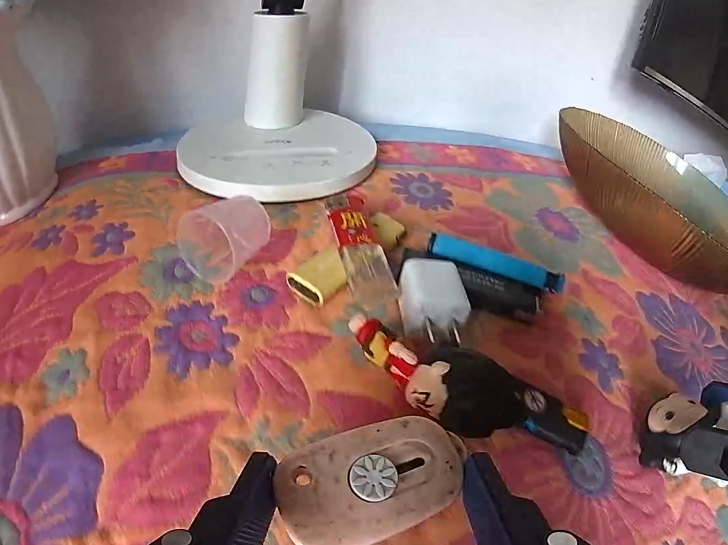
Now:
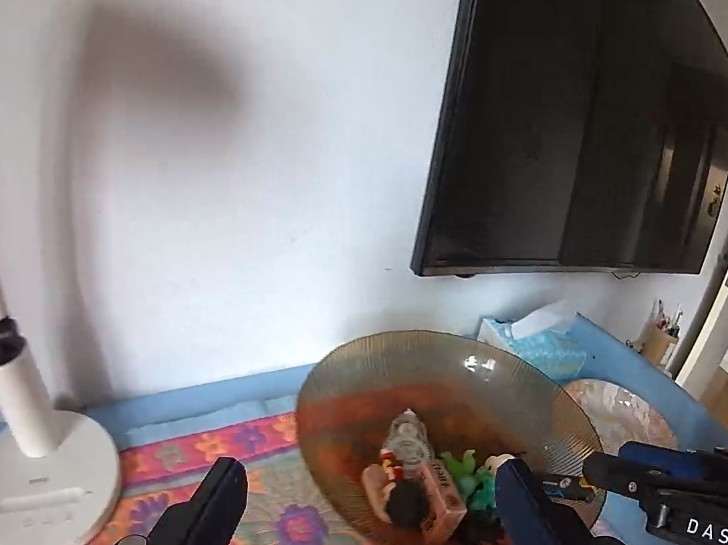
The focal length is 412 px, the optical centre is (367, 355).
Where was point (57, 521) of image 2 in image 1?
[310, 165]
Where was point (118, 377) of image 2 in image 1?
[349, 97]
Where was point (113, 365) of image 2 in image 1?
[347, 86]
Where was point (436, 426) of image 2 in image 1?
hidden
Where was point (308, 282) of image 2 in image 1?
[536, 63]
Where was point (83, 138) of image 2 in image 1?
out of view
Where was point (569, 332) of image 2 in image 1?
[720, 188]
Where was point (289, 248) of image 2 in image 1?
[528, 28]
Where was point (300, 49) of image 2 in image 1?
out of view
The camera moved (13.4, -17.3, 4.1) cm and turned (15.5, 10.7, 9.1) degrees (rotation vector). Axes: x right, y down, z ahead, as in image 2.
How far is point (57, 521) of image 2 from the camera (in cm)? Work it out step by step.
Match in image 1: (310, 165)
Lens distortion: too large to triangulate
Depth ≈ 22.9 cm
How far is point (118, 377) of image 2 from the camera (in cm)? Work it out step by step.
Match in image 1: (349, 97)
Lens distortion: too large to triangulate
Depth ≈ 36.8 cm
